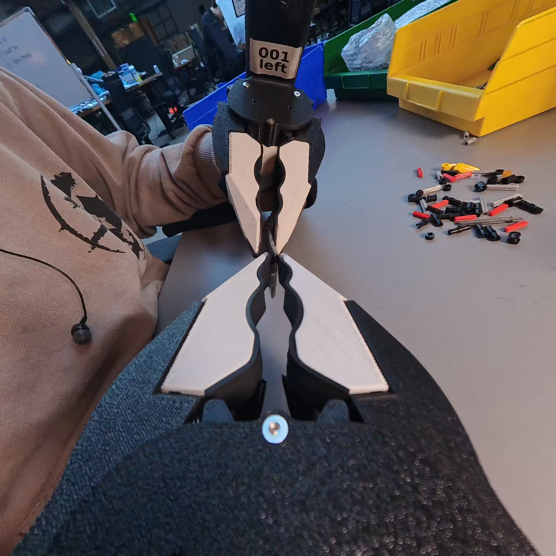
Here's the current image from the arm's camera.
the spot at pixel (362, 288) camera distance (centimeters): 20.6
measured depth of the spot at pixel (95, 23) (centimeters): 447.2
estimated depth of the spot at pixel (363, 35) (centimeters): 41.2
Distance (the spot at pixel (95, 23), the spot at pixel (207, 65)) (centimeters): 341.8
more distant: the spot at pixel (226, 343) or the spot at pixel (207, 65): spot at pixel (207, 65)
